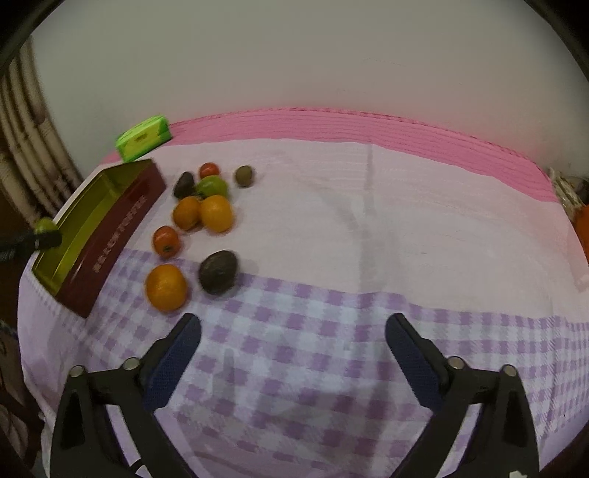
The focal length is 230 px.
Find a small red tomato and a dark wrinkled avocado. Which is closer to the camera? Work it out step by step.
Small red tomato: at (209, 168), depth: about 26.1 cm
Dark wrinkled avocado: at (217, 271), depth: about 16.4 cm
Compare the depths: 16.4 < 26.1
Closer: dark wrinkled avocado
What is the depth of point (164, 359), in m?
0.069
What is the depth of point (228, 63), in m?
0.354
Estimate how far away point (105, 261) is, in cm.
19.9
